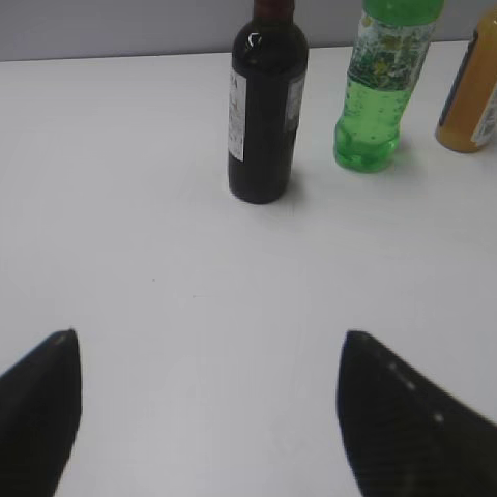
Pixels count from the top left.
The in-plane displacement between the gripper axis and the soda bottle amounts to 0.149 m to the right and 0.030 m up.
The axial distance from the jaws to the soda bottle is 0.354 m.
